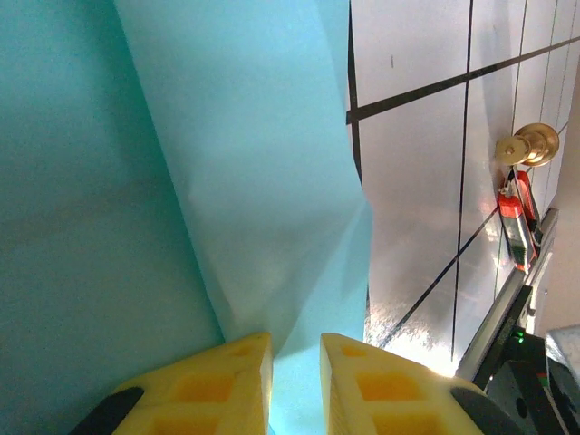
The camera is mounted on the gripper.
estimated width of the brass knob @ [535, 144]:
2.7 centimetres
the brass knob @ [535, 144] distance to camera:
23.7 centimetres
